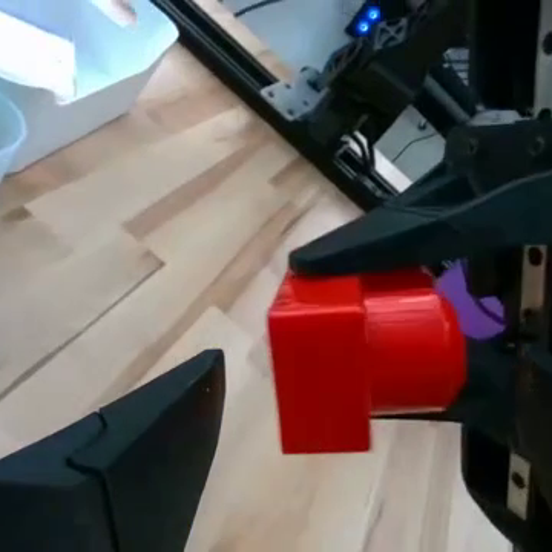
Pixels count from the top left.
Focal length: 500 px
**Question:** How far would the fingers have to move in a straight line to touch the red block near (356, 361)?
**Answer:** 13 millimetres

